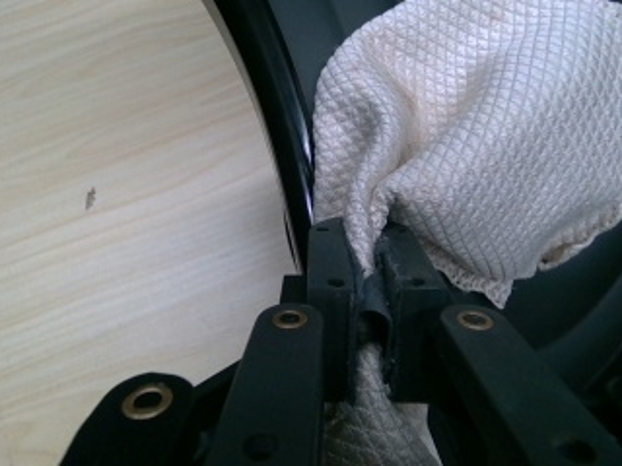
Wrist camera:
depth check: the surface at <32, 28> beyond the surface at <364, 144>?
A. No
B. Yes
Answer: B.
whats closer to the camera the surface at <529, 59> or the surface at <356, 395>
A. the surface at <356, 395>
B. the surface at <529, 59>
Answer: A.
The surface at <453, 138> or the surface at <348, 426>, which one's closer?
A. the surface at <453, 138>
B. the surface at <348, 426>
Answer: B.
So how far away from us is the surface at <158, 162> in this picture?
A. 29 cm
B. 60 cm
C. 126 cm
D. 263 cm
Answer: A.
For the log: distance between the surface at <158, 162> and the surface at <529, 59>?
A. 24 cm
B. 52 cm
Answer: A.
How far would I have to move to get from the surface at <32, 28> to the surface at <348, 426> in a straight line?
A. 40 cm
B. 112 cm
C. 67 cm
Answer: A.
